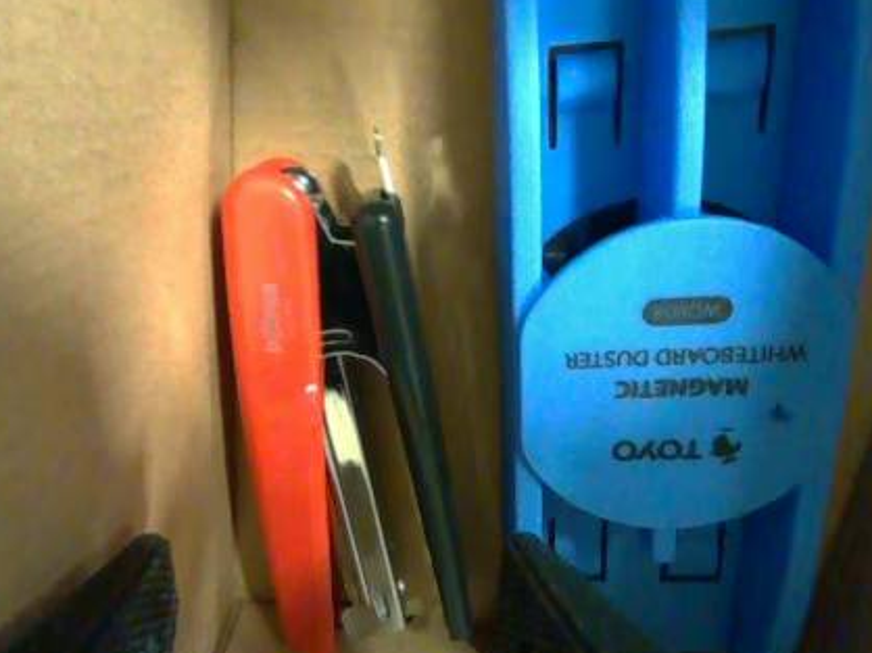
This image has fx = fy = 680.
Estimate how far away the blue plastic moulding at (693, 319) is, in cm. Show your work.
Real size ~ 5.2 cm
Edges: (505, 319), (854, 319)
Apparent size = 854 - 505 = 349 px
Depth = focal length * real size / apparent size = 680 * 5.2 / 349 = 10.1 cm
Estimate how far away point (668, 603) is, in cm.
13.5
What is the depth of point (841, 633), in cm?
13.3
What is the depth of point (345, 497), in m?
0.13
